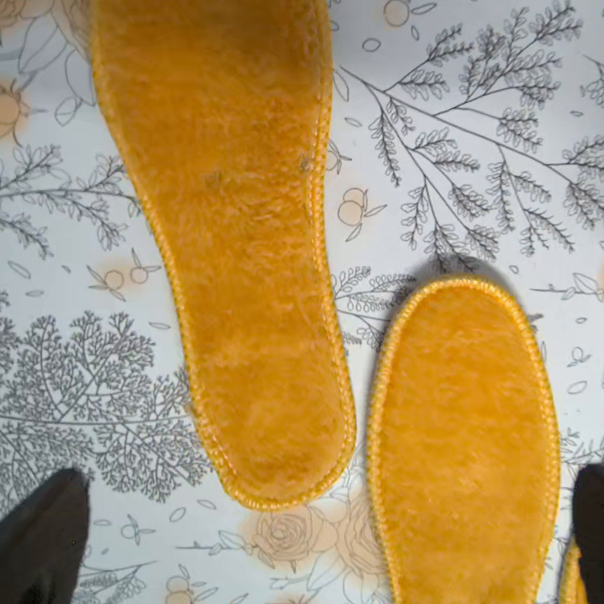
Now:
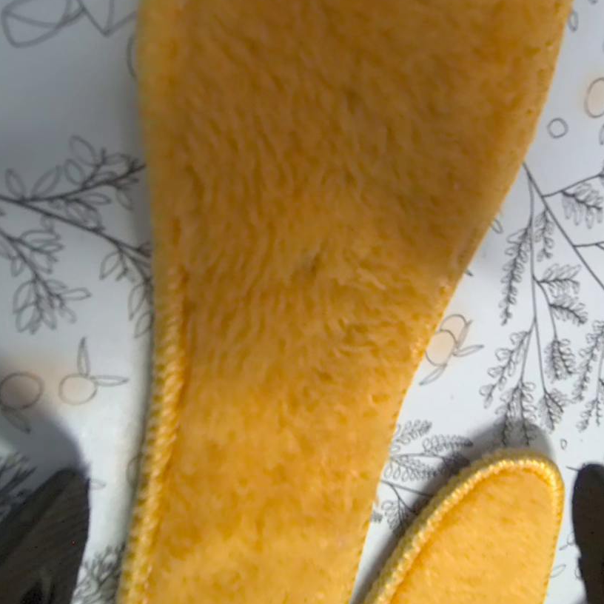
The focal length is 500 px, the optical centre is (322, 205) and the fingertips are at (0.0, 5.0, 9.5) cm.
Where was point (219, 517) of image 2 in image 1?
[221, 329]
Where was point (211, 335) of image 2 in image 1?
[172, 225]
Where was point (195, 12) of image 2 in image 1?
[115, 78]
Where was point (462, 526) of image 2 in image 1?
[420, 335]
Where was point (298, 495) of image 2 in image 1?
[267, 313]
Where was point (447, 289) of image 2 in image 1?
[310, 168]
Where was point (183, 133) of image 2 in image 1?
[125, 135]
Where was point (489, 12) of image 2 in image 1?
[261, 7]
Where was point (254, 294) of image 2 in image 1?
[185, 199]
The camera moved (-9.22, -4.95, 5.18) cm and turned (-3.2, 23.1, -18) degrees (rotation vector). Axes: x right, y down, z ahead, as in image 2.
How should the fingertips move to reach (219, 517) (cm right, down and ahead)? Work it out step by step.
In image 1: (221, 329)
Lens distortion: small
With the camera's turn undone = (221, 329) rotated by (3.2, -23.1, 18) degrees = (-55, 242)
Parallax in y = 242 - 517 = -275 px
Pixels from centre = 242 - 205 = 37 px
Depth = (focal length * move down - pixels from centre * move ahead) / parallax = (500 * (-4.95) - 37 * 5.18) / (-275) = (-2475 - 191.66) / (-275) = -2666.66 / (-275) = 9.7 cm
Right of the camera ~ -2.0 cm
Down from the camera ~ 5.7 cm
From the fingertips = (right, down, depth) - fingertips = (-2.0, 5.7, 9.7) - (0.0, 5.0, 9.5) = (-2.0, 0.7, 0.2) cm
If I closed now, would that point be between the fingertips? maybe
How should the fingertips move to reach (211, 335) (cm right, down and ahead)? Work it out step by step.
In image 1: (172, 225)
Lens distortion: small
With the camera's turn undone = (172, 225) rotated by (3.2, -23.1, 18) degrees = (-85, 102)
Parallax in x = -85 - 211 = -296 px
Pixels from centre = -85 - 322 = -407 px
Depth = (focal length * move right - pixels from centre * move ahead) / parallax = (500 * (-9.22) - (-407) * 5.18) / (-296) = (-4610 - (-2108.26)) / (-296) = -2501.74 / (-296) = 8.5 cm
Right of the camera = (x - centre x) * depth / focal length = (211 - 322) * 8.5 / 500 = -1.9 cm
Down from the camera = (y - centre y) * depth / focal length = (335 - 205) * 8.5 / 500 = 2.2 cm
From the fingertips = (right, down, depth) - fingertips = (-1.9, 2.2, 8.5) - (0.0, 5.0, 9.5) = (-1.9, -2.8, -1.0) cm
If I closed now, would that point be between the fingertips? no
